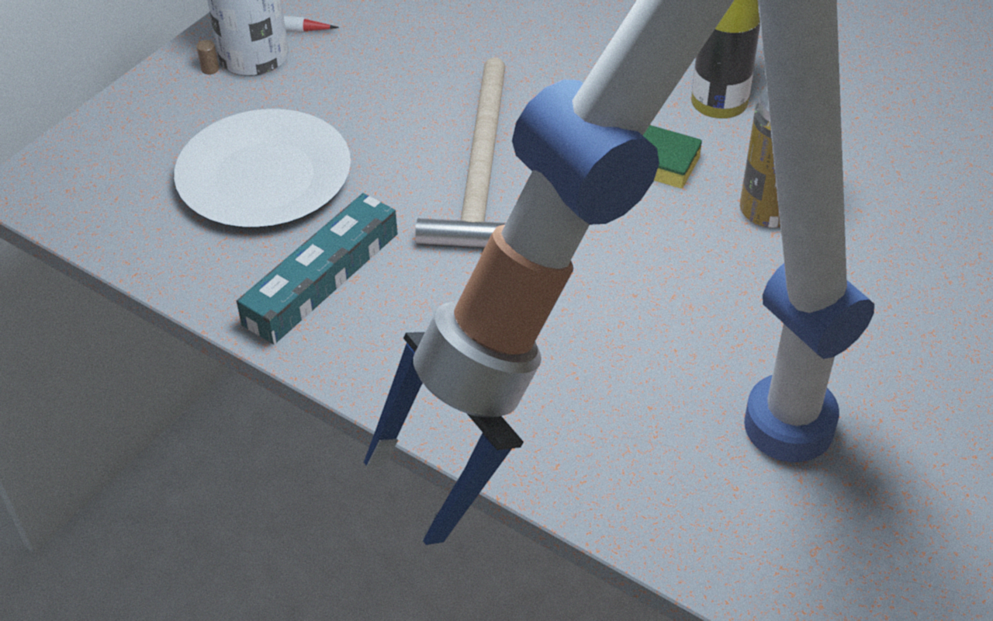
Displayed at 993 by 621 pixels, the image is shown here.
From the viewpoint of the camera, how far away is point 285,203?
4.820ft

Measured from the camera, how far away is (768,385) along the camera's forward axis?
4.125 feet

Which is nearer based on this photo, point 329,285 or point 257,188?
point 329,285

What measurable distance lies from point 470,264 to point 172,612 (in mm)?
962

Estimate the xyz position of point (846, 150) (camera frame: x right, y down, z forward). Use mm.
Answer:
(382, -175, 1523)

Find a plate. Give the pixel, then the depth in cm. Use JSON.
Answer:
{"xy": [262, 168], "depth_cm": 150.8}

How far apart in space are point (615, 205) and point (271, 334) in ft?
1.89

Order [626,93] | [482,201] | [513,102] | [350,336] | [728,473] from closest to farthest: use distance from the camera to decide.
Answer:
[626,93] → [728,473] → [350,336] → [482,201] → [513,102]

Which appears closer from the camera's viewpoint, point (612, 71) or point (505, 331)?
point (612, 71)

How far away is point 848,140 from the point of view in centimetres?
153.4

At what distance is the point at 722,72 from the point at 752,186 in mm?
168

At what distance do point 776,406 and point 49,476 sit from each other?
1.30 meters

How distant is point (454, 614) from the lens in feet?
6.85

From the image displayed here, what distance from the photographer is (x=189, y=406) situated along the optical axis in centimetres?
236.0

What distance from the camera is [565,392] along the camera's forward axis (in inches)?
51.15

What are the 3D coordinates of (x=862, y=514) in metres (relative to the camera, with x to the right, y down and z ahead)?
(0.316, 0.176, 1.205)

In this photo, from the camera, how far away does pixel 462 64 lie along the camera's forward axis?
1.63 meters

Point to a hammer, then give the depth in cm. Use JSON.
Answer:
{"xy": [476, 175], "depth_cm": 146.4}

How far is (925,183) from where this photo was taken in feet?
4.88
